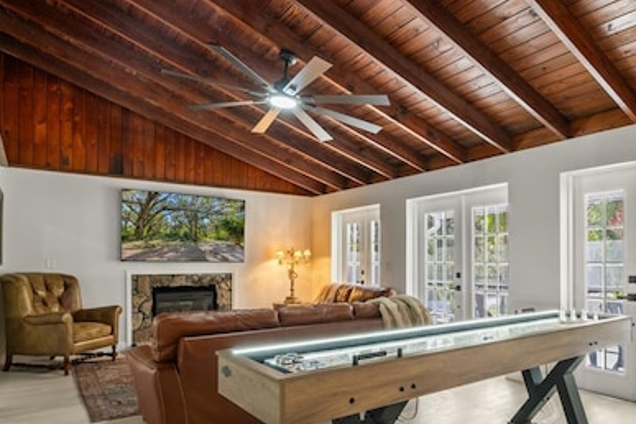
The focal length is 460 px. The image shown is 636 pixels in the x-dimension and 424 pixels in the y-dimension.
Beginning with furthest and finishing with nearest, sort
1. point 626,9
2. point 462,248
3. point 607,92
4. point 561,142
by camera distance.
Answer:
point 462,248 > point 561,142 > point 607,92 > point 626,9

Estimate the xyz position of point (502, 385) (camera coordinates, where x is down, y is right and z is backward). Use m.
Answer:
(1.65, 1.75, -4.11)

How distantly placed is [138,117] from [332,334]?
477cm

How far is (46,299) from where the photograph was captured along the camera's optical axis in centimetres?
566

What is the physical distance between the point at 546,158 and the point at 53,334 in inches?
204

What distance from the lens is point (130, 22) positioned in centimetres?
456

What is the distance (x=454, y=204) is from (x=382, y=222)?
1.23 metres

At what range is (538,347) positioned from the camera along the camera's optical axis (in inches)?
93.2

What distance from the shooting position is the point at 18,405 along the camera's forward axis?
4.02m

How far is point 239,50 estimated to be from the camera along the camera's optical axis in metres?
4.36

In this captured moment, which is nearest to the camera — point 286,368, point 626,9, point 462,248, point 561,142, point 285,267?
point 286,368

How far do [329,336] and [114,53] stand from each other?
3.65 metres

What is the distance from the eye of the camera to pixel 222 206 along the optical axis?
23.8 feet

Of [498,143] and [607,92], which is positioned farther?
[498,143]

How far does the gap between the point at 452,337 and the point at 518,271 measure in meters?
2.33

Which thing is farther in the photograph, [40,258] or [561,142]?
[40,258]

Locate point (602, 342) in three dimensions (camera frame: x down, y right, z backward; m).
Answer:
(0.84, 1.84, -2.74)

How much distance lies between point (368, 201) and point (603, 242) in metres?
3.36

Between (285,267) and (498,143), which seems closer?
(498,143)

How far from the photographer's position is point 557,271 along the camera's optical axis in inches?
157

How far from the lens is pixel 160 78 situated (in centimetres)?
539

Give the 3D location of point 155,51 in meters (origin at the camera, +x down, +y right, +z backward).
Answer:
(-1.47, -1.47, -4.68)

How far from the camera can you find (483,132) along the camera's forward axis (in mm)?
4432
